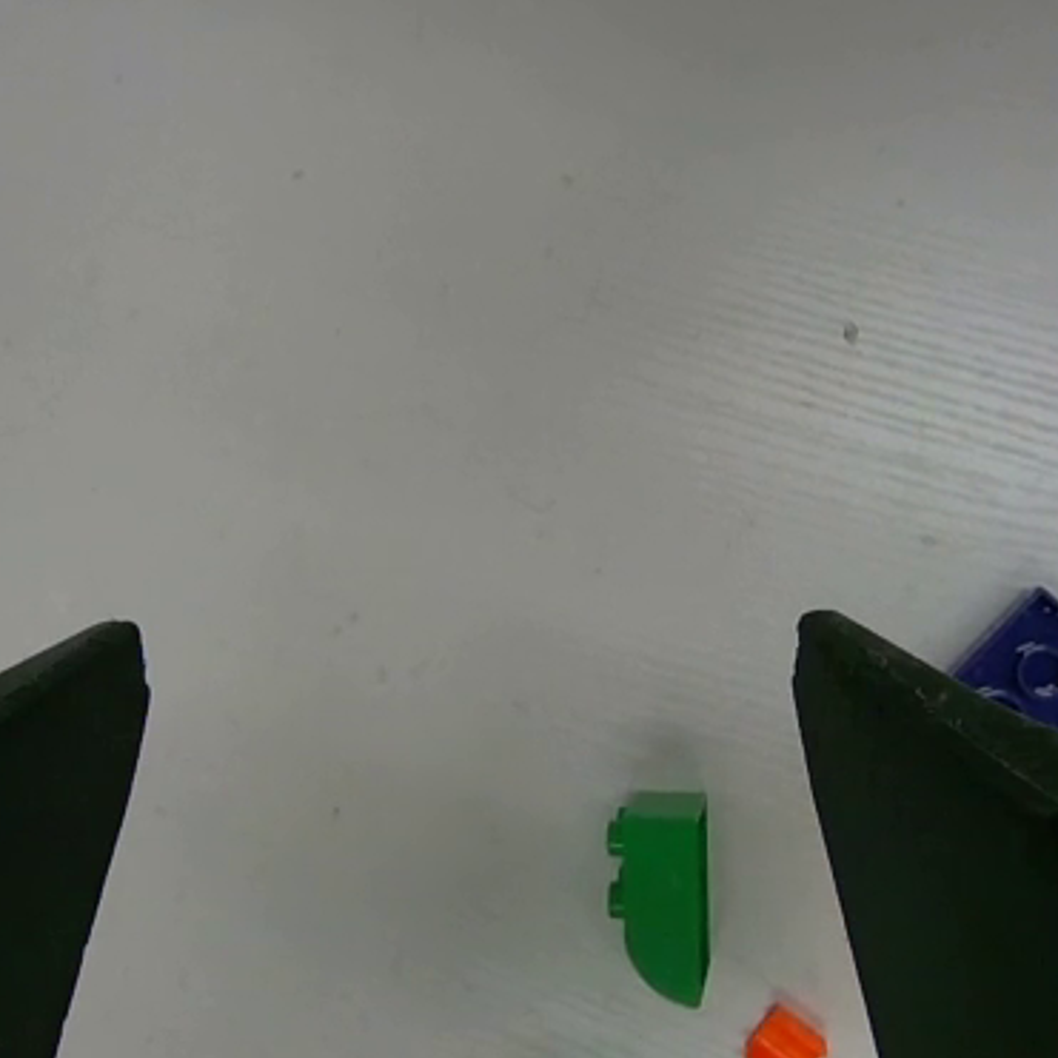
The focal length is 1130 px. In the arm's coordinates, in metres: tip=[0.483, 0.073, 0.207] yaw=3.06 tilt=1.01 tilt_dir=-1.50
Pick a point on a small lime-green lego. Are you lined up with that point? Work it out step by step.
Small lime-green lego: at (657, 831)
Going straight down, the gripper lands at: (641, 633)
Gap right in the picture ≈ 0.006 m
Gap up in the picture ≈ -0.050 m
Picture right, in the arm's axes = (cos(yaw), sin(yaw)) = (cos(3.06), sin(3.06)) = (-0.997, 0.082)
Picture up, in the arm's axes = (-sin(yaw), cos(yaw)) = (-0.082, -0.997)
Move = gap right × picture right + gap up × picture up = 0.006 × (-0.997, 0.082) + (-0.050) × (-0.082, -0.997) = (-0.002, 0.050) m
Goal = tip + move = (0.483, 0.073) + (-0.002, 0.050) = (0.481, 0.123) m
Length of the move = √((-0.002)² + 0.050²) = 0.050 m
Lined up (within 0.02 m)? 0.050 ≥ 0.02, so no
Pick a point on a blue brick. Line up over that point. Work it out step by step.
Blue brick: at (1045, 660)
Going straight down, the gripper lands at: (641, 633)
Gap right in the picture ≈ 0.103 m
Gap up in the picture ≈ -0.008 m
Picture right, in the arm's axes = (cos(yaw), sin(yaw)) = (cos(3.06), sin(3.06)) = (-0.997, 0.082)
Picture up, in the arm's axes = (-sin(yaw), cos(yaw)) = (-0.082, -0.997)
Move = gap right × picture right + gap up × picture up = 0.103 × (-0.997, 0.082) + (-0.008) × (-0.082, -0.997) = (-0.102, 0.016) m
Goal = tip + move = (0.483, 0.073) + (-0.102, 0.016) = (0.381, 0.089) m
Length of the move = √((-0.102)² + 0.016²) = 0.103 m
Lined up to begin with (within 0.02 m)? 0.103 ≥ 0.02, so no
